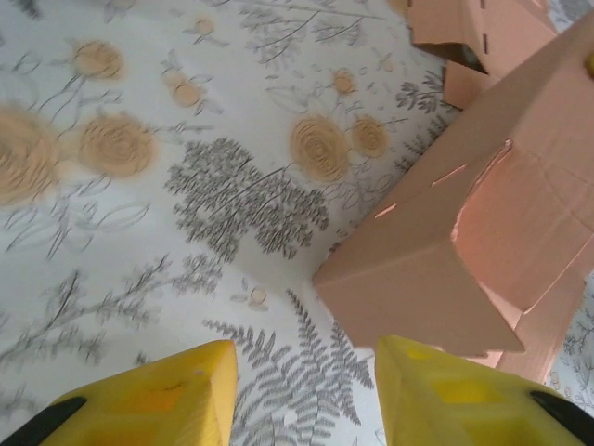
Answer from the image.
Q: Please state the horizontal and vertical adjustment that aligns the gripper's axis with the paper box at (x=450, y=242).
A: It's 41mm to the right and 22mm up.
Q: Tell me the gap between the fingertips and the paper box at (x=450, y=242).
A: About 51mm from the paper box at (x=450, y=242).
